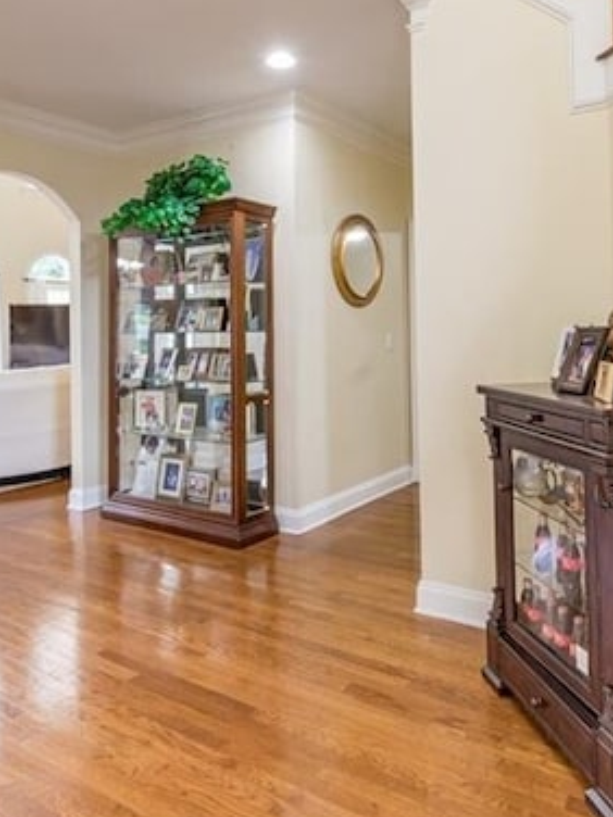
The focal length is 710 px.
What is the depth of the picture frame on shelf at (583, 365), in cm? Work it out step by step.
Edge pixels: (589, 325), (570, 395)
Actual span ≈ 20.8 cm
Span in the image = sqrt((589 - 570)^2 + (395 - 325)^2) = 73 px
Distance from the camera = focal length * actual span / span in the image = 710 * 20.8 / 73 = 202.3 cm
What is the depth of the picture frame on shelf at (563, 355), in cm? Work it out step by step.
Edge pixels: (571, 324), (551, 379)
Actual span ≈ 18.0 cm
Span in the image = sqrt((571 - 551)^2 + (379 - 324)^2) = 59 px
Distance from the camera = focal length * actual span / span in the image = 710 * 18.0 / 59 = 216.6 cm
